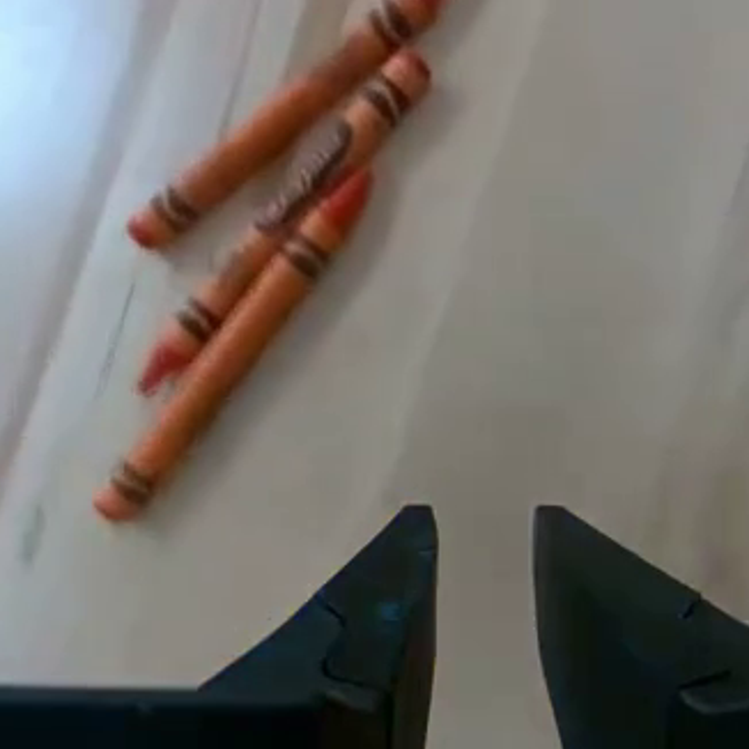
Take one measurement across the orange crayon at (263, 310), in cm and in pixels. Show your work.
Actual span ≈ 9.2 cm
Endpoints: (107, 518), (368, 171)
Span in the image = √((368 − 107)² + (518 − 171)²) = 434 px
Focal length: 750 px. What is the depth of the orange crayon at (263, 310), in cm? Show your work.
Distance = focal length × actual span / span in the image = 750 × 9.2 / 434 = 15.9 cm
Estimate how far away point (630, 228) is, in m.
0.143
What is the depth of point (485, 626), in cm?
14.2
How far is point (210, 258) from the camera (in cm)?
16.6
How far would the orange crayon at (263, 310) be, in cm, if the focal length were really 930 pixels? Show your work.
Distance = focal length × actual span / span in the image = 930 × 9.2 / 434 = 19.7 cm
